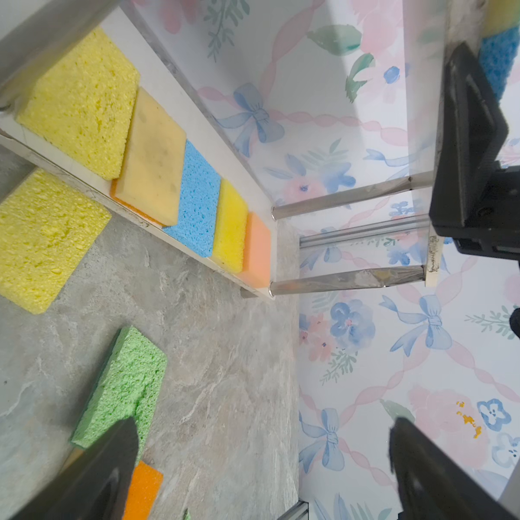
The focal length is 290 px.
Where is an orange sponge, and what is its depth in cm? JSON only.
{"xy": [253, 275], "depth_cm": 45.6}
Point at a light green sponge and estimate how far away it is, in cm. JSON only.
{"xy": [126, 392], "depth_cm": 30.6}
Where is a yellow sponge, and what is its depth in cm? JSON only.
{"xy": [22, 250], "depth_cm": 24.7}
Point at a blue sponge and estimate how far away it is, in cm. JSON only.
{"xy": [193, 230], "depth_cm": 35.5}
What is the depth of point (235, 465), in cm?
51.0
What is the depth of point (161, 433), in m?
0.377
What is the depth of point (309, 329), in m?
0.952
